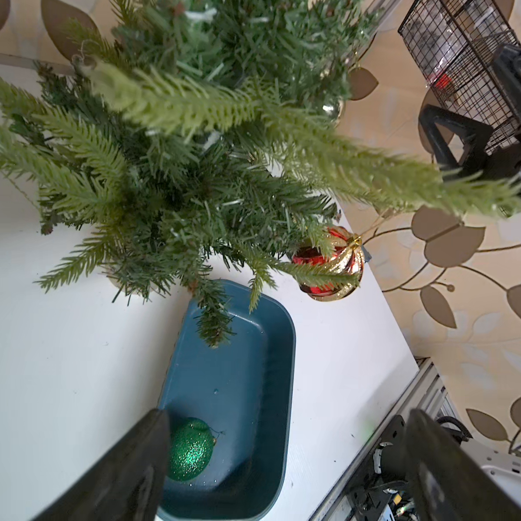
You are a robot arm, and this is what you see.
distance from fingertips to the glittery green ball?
27.5 centimetres.
